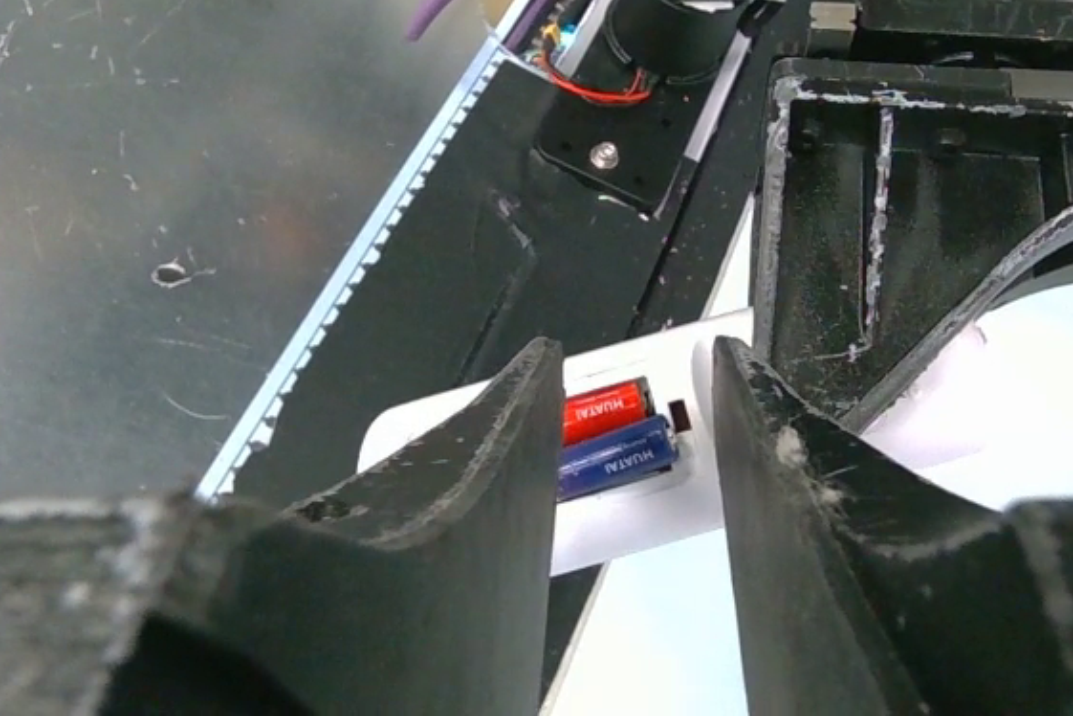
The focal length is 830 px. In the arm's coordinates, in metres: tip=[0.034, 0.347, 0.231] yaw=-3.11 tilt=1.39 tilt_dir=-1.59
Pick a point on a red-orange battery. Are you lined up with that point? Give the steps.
Red-orange battery: pixel (607, 408)
Spot straight below the gripper: (599, 407)
Offset right in the image ≈ 0.002 m
Offset up in the image ≈ 0.000 m
Image right, in the arm's axes = (cos(yaw), sin(yaw)) = (cos(-3.11), sin(-3.11)) = (-1.000, -0.032)
Image up, in the arm's axes = (-sin(yaw), cos(yaw)) = (0.032, -1.000)
Move = offset right × image right + offset up × image up = 0.002 × (-1.000, -0.032) + 0.000 × (0.032, -1.000) = (-0.002, 0.000) m
Target = tip + move = (0.034, 0.347) + (-0.002, 0.000) = (0.032, 0.347) m
Length of the move = √((-0.002)² + 0.000²) = 0.002 m
Lined up (within 0.02 m)? 0.002 < 0.02, so yes
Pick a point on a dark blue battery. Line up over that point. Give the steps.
Dark blue battery: pixel (630, 452)
Spot straight below the gripper: (599, 407)
Offset right in the image ≈ 0.007 m
Offset up in the image ≈ -0.009 m
Image right, in the arm's axes = (cos(yaw), sin(yaw)) = (cos(-3.11), sin(-3.11)) = (-1.000, -0.032)
Image up, in the arm's axes = (-sin(yaw), cos(yaw)) = (0.032, -1.000)
Move = offset right × image right + offset up × image up = 0.007 × (-1.000, -0.032) + (-0.009) × (0.032, -1.000) = (-0.007, 0.009) m
Target = tip + move = (0.034, 0.347) + (-0.007, 0.009) = (0.027, 0.356) m
Length of the move = √((-0.007)² + 0.009²) = 0.011 m
Lined up before moving (within 0.02 m)? 0.011 < 0.02, so yes
